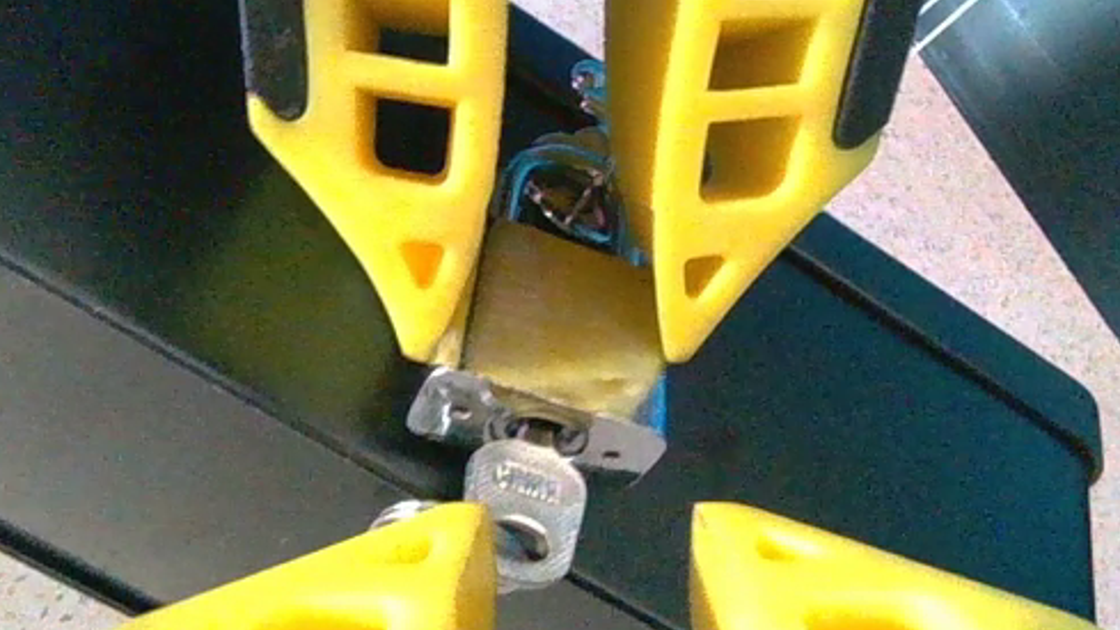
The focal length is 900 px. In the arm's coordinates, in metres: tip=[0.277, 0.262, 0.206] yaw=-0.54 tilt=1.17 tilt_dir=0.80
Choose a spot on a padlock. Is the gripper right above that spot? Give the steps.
Padlock: at (557, 321)
Where the gripper would land: (558, 567)
Offset right in the picture ≈ -0.003 m
Offset up in the picture ≈ 0.027 m
Picture right, in the arm's axes = (cos(yaw), sin(yaw)) = (cos(-0.54), sin(-0.54)) = (0.858, -0.514)
Picture up, in the arm's axes = (-sin(yaw), cos(yaw)) = (0.514, 0.858)
Move = offset right × picture right + offset up × picture up = -0.003 × (0.858, -0.514) + 0.027 × (0.514, 0.858) = (0.011, 0.025) m
Goal = tip + move = (0.277, 0.262) + (0.011, 0.025) = (0.288, 0.287) m
Distance to move = √(0.011² + 0.025²) = 0.027 m
Lined up (within 0.02 m)? 0.027 ≥ 0.02, so no
